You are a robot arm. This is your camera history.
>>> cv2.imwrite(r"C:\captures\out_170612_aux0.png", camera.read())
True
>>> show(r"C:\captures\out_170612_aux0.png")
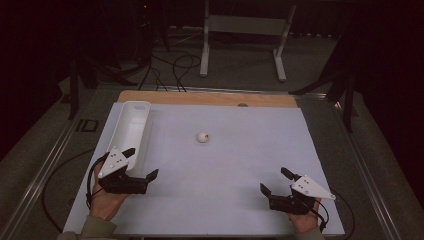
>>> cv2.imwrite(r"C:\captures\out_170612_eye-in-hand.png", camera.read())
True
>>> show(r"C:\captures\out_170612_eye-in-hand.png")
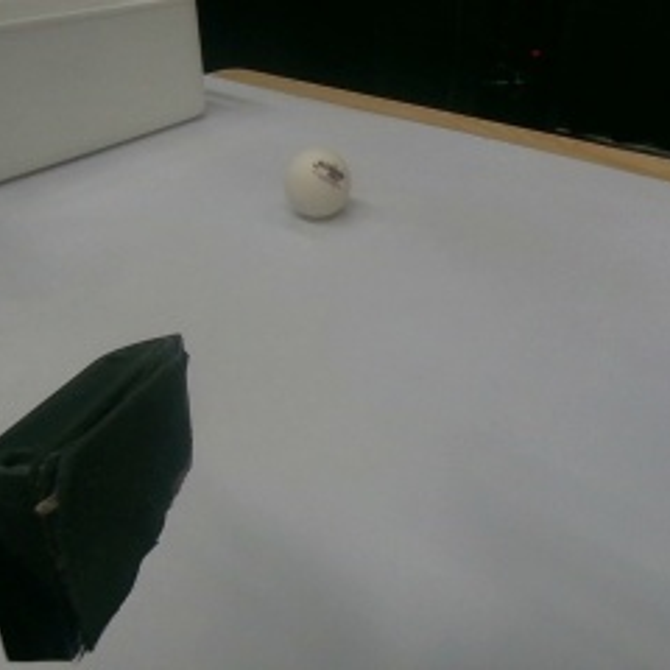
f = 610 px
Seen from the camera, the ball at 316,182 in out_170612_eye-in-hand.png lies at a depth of 345 millimetres.
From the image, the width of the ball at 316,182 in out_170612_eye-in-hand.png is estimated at 37 millimetres.
